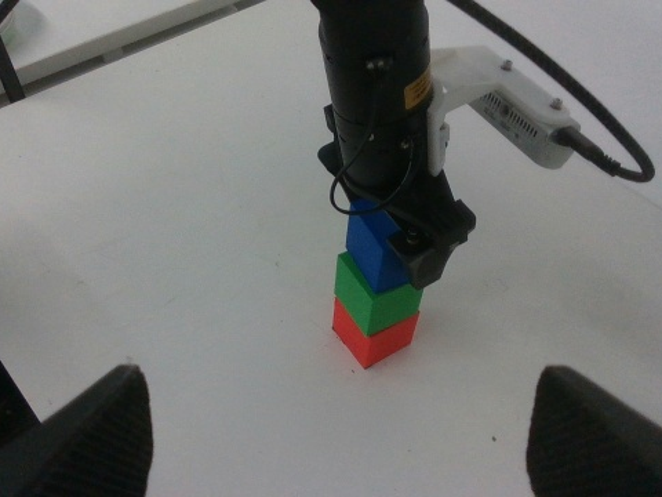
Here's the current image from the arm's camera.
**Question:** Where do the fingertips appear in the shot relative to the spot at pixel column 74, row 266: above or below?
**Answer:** below

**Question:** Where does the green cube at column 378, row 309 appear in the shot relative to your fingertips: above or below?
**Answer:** above

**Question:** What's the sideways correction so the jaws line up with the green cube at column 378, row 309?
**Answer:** right: 1.8 in

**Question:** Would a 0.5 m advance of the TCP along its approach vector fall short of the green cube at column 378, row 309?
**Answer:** nope

